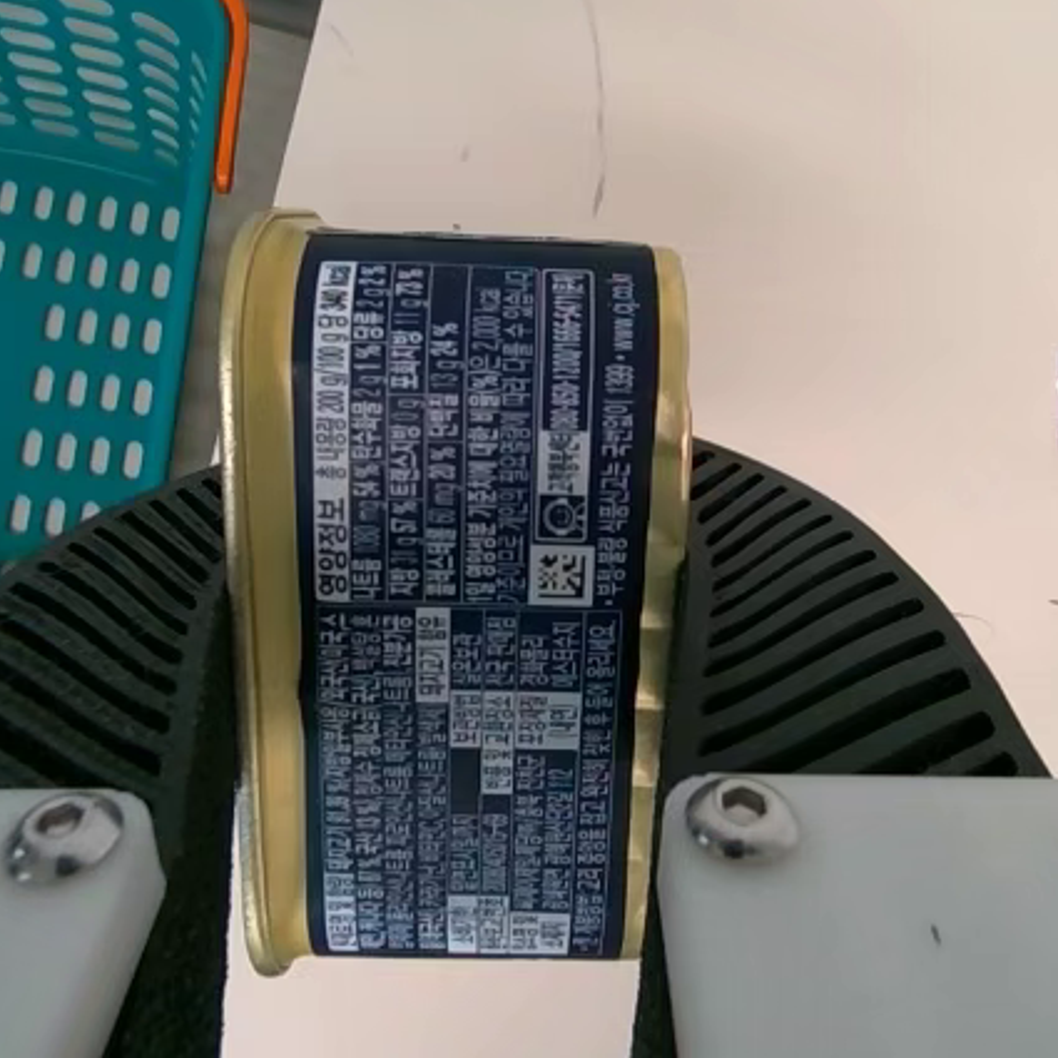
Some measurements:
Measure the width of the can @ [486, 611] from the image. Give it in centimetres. 4.7 centimetres, roughly.
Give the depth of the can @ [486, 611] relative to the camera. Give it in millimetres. Roughly 104 millimetres.
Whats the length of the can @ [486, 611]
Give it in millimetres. Estimated 82 millimetres.
